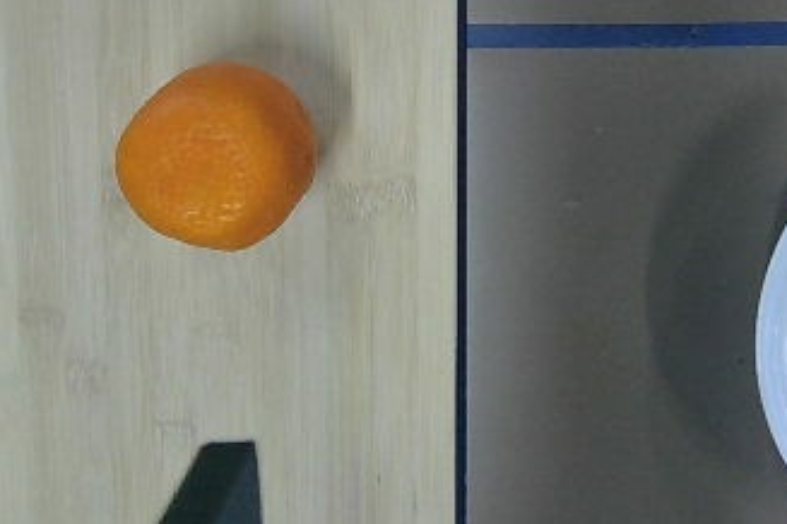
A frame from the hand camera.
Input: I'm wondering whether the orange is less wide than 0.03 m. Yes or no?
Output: no
